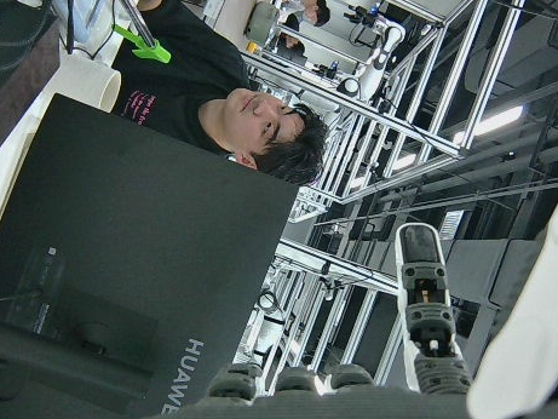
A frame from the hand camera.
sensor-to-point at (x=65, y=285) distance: 0.668 m
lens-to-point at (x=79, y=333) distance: 0.665 m
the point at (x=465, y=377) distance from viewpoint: 0.163 m
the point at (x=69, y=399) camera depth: 0.663 m
